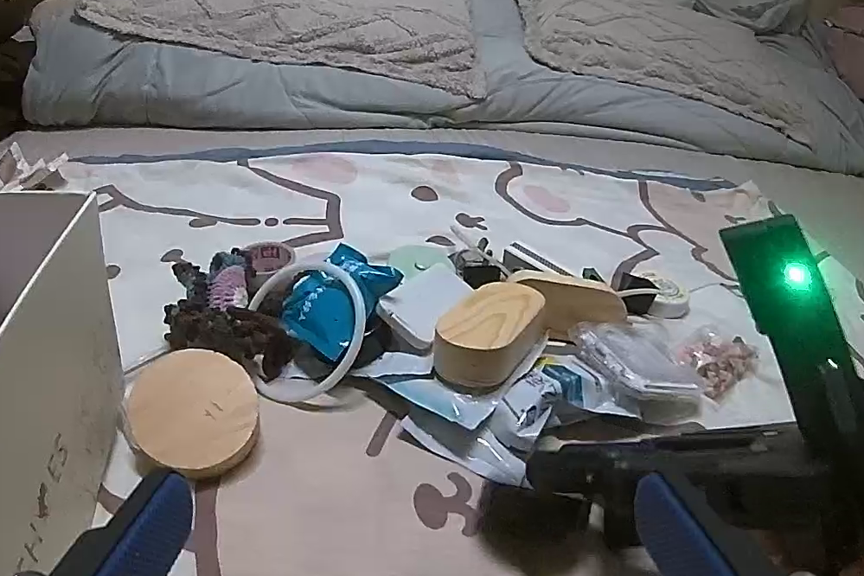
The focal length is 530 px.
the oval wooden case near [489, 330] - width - 1.9 inches
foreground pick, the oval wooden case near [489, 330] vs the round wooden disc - The round wooden disc
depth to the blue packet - 11.6 inches
